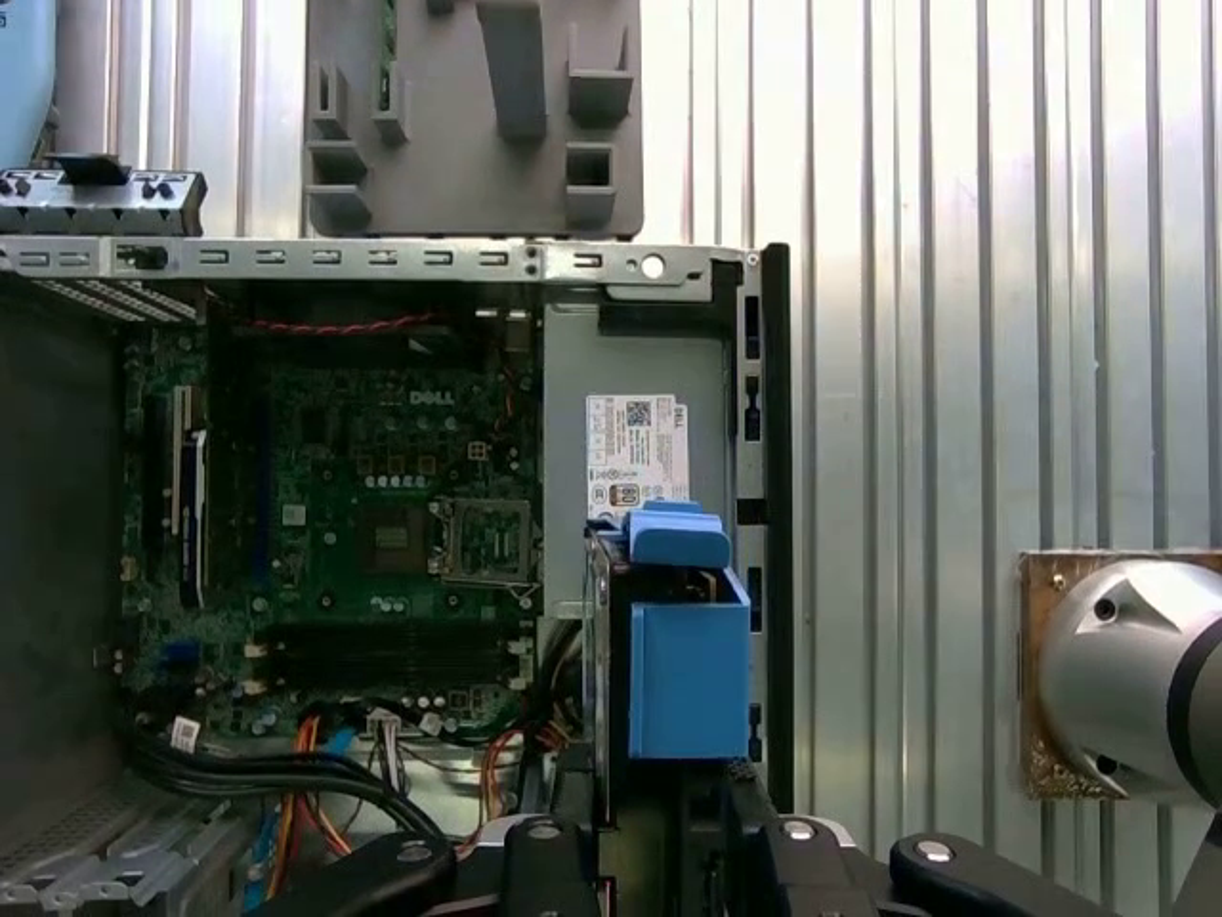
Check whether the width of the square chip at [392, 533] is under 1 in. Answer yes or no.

No.

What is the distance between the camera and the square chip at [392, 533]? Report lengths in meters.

0.447 m.

